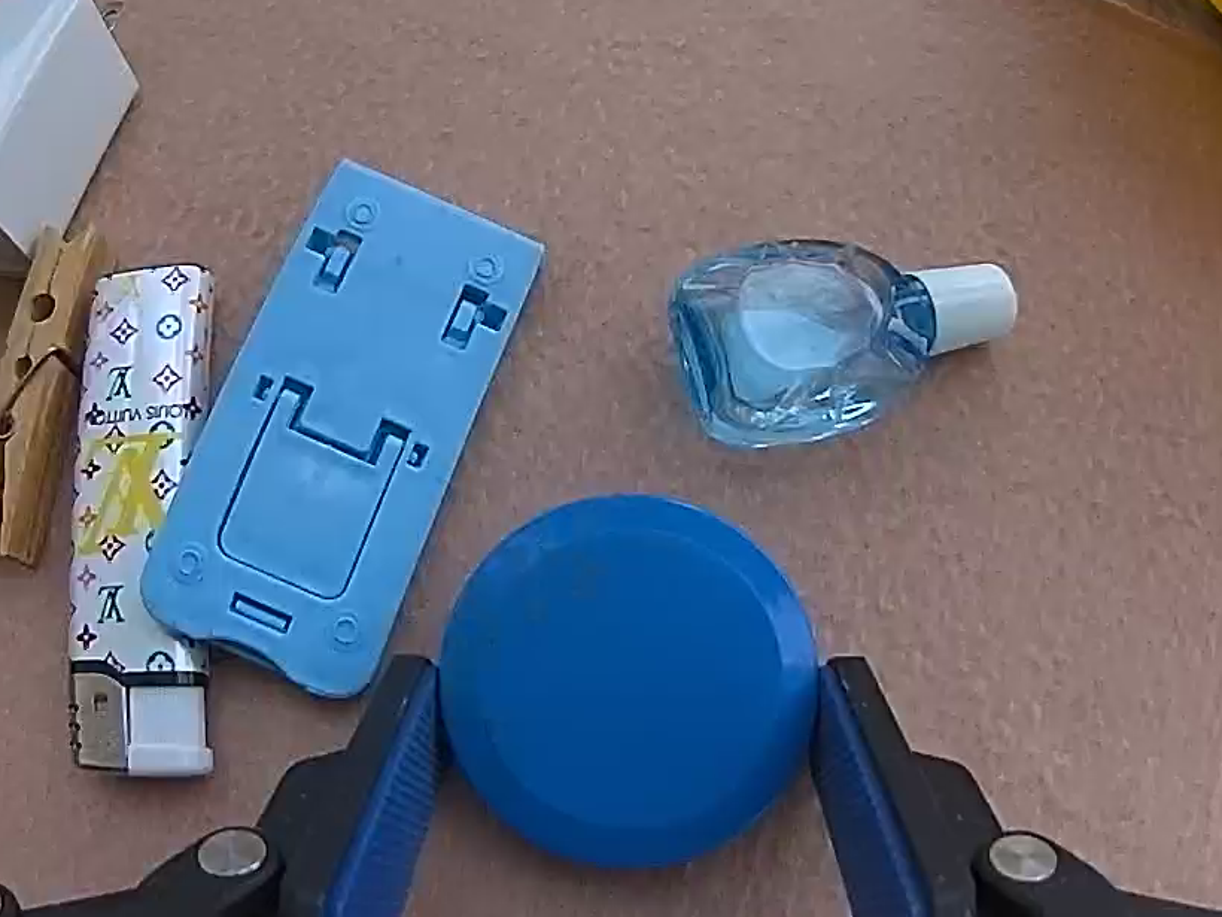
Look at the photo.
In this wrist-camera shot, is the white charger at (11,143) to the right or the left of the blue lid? left
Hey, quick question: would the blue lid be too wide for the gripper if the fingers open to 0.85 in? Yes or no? yes
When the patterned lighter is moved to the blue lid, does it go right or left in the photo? right
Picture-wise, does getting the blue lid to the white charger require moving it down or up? up
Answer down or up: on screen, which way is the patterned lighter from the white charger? down
